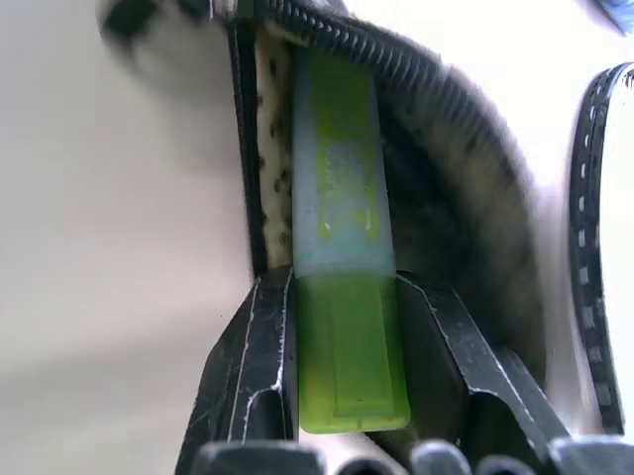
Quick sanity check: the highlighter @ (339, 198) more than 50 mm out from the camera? yes
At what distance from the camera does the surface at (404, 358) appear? 78 mm
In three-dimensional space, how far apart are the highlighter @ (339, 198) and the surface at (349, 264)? 16 mm
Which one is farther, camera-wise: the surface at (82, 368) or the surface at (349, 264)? the surface at (82, 368)
